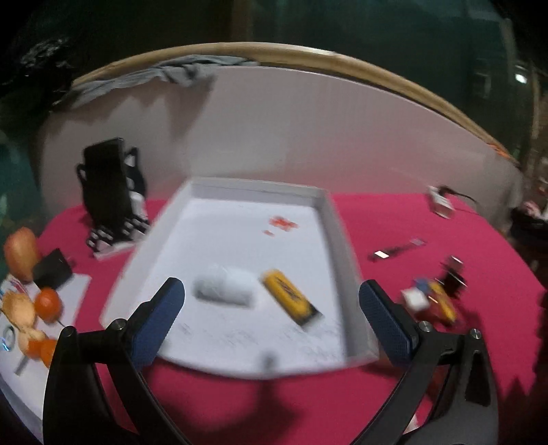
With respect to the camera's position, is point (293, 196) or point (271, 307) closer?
point (271, 307)

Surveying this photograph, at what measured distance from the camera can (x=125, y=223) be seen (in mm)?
243

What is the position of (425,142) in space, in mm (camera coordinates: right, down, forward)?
(411, -215, 418)

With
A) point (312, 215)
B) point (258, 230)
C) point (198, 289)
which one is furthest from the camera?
point (312, 215)

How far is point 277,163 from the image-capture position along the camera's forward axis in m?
0.389

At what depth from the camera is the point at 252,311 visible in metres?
0.209

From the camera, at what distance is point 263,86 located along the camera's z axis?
302mm

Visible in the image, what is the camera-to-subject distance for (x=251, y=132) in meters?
0.345

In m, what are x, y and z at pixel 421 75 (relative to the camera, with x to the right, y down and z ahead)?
(0.567, -0.557, 0.487)

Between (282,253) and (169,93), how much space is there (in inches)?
12.45

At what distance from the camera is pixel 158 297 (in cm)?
8.4

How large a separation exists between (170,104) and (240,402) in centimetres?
41.0

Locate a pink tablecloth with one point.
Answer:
[212,404]

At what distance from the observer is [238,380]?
0.148 meters

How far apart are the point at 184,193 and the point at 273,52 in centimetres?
30.7

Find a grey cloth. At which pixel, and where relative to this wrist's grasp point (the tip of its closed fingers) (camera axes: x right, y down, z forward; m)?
[164, 77], offset (-0.171, -0.272, 0.118)

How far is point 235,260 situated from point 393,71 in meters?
0.752

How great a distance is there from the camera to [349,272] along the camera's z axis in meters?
0.230
